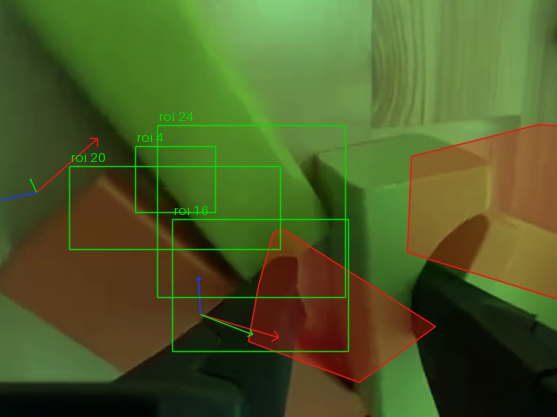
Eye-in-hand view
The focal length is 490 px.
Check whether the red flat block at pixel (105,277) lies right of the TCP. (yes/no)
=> No
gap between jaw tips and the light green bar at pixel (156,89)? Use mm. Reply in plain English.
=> Distance from the fingertips to the light green bar at pixel (156,89): 57 mm.
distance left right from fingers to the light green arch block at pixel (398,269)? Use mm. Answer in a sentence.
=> The side-to-side move that centers the gripper on the light green arch block at pixel (398,269) is 7 mm right.
